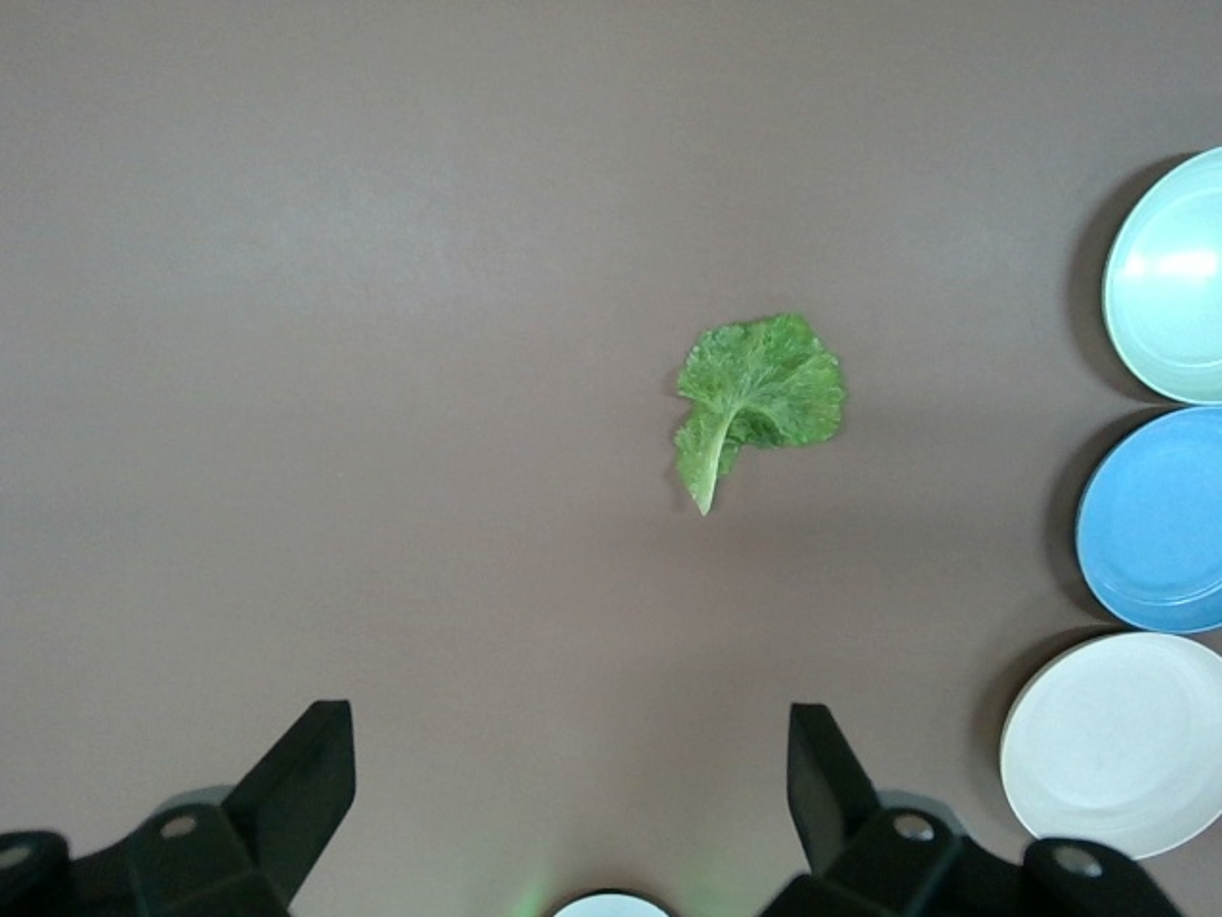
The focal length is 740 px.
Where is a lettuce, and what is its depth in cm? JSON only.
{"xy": [753, 396], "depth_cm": 59.5}
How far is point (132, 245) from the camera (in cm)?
58.3
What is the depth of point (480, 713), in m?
0.67
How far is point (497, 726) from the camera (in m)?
0.67
